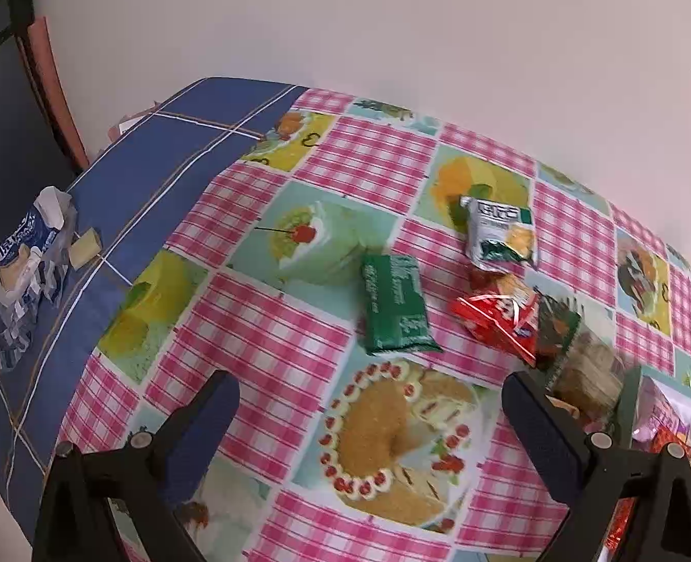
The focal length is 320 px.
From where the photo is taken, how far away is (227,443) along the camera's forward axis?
18.2 centimetres

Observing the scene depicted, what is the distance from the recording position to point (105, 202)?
289mm

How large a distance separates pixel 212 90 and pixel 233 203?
296 mm

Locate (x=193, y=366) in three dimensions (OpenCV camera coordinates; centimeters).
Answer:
(-11.3, 6.2, 20.6)

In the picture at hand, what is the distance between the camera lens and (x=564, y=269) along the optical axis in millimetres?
257

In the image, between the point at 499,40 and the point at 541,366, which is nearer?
the point at 541,366

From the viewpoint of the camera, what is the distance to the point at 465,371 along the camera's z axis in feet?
0.693

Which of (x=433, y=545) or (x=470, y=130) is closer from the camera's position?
(x=433, y=545)

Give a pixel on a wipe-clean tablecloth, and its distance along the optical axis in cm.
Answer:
(278, 322), 22.8 cm

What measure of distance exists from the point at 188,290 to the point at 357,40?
354 millimetres

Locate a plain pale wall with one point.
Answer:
(370,9)

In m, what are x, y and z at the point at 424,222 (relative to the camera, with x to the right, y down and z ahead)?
(0.073, -0.054, 0.280)

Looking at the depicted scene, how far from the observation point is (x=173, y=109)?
39.0cm

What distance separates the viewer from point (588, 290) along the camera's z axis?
0.808 feet

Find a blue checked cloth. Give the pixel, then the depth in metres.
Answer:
[130, 178], 0.309 metres

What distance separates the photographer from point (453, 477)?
0.173 meters

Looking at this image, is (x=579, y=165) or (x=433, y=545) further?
(x=579, y=165)

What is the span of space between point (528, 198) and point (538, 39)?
0.624ft

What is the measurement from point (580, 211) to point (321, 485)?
0.379 m

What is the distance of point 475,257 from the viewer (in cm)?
25.0
